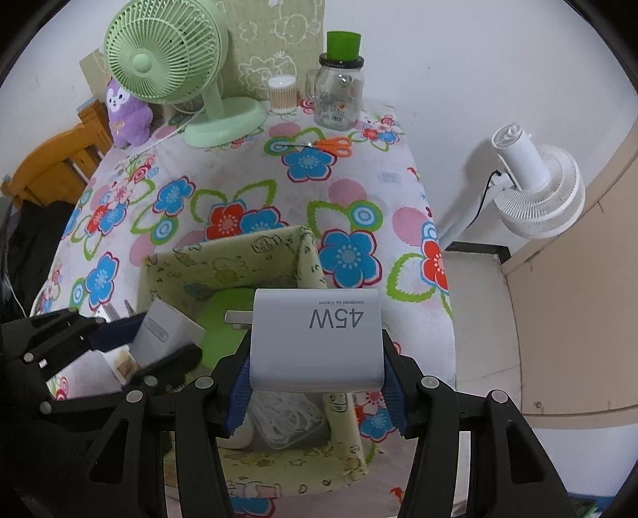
Not the length, the width: how wide is the white adapter at (313, 340)?
Around 55 millimetres
Give me the depth of the white adapter at (313, 340).
Around 98 millimetres
